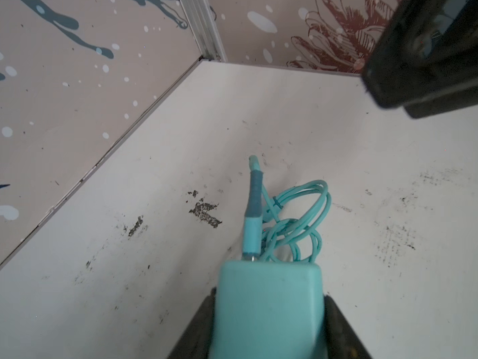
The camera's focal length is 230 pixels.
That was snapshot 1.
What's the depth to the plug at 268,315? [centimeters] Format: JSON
{"answer_cm": 7.9}
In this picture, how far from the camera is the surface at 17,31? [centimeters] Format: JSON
{"answer_cm": 32.6}
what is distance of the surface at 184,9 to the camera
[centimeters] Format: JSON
{"answer_cm": 48.7}
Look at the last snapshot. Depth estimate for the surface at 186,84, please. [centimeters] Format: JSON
{"answer_cm": 46.9}
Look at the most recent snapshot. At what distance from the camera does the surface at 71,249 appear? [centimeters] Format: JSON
{"answer_cm": 31.7}
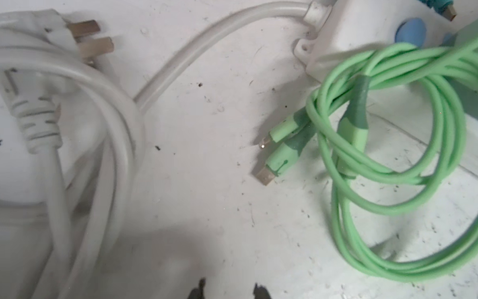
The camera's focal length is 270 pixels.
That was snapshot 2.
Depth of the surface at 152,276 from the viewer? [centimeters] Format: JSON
{"answer_cm": 11.7}
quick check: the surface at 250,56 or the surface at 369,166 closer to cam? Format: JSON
{"answer": "surface at 369,166"}
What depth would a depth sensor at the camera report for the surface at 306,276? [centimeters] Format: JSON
{"answer_cm": 13.1}
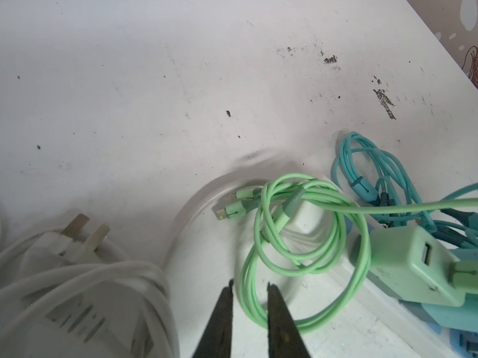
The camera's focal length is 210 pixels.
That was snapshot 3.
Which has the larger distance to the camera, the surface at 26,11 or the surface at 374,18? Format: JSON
{"answer": "surface at 374,18"}
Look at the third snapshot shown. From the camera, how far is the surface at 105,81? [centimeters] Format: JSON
{"answer_cm": 17.5}
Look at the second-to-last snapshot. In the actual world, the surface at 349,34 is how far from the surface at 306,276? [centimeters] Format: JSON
{"answer_cm": 10.9}
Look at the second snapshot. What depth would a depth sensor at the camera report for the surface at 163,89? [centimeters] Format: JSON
{"answer_cm": 13.5}
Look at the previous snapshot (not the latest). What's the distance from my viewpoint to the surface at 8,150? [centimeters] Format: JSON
{"answer_cm": 11.6}
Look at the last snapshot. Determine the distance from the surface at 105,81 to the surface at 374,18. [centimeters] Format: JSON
{"answer_cm": 43.1}
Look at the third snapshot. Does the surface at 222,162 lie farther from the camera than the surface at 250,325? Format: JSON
{"answer": true}
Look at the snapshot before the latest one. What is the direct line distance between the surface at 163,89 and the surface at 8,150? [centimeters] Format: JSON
{"answer_cm": 7.3}
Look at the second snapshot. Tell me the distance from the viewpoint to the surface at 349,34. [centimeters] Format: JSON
{"answer_cm": 13.0}
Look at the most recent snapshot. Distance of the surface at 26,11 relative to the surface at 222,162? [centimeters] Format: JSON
{"answer_cm": 19.4}
